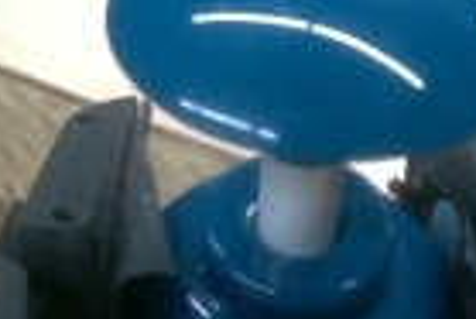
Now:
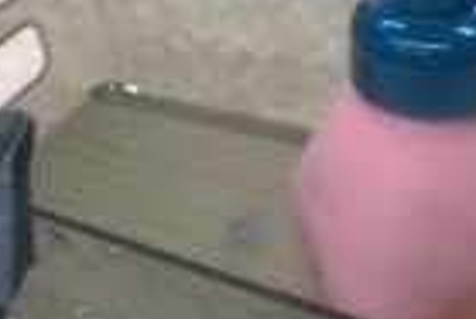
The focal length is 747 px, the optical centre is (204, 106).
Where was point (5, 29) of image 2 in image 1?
out of view
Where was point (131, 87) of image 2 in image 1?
out of view
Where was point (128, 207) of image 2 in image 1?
out of view
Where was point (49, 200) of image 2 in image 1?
out of view
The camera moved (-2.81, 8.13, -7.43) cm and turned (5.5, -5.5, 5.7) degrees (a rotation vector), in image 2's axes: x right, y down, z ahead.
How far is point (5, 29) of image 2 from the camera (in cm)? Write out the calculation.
Match in image 1: out of view, so can't triangulate
Depth by eye ≈ 34.1 cm
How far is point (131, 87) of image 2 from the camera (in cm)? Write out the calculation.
Match in image 1: out of view, so can't triangulate
Depth by eye ≈ 39.9 cm
